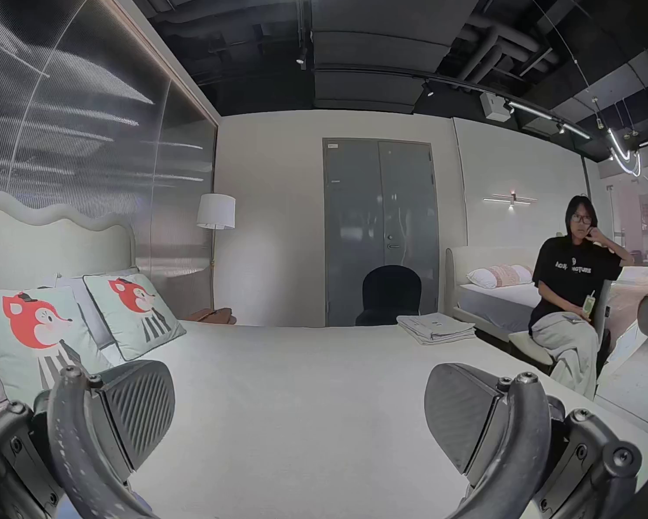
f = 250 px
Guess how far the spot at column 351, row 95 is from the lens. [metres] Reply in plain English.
The distance between the lens and the spot at column 351, row 95 is 2.6 m.

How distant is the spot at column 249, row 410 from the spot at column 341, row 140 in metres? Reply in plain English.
The segment joining the spot at column 341, row 140 and the spot at column 249, row 410 has a length of 3.1 m.

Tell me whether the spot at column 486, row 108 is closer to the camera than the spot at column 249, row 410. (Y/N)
N.

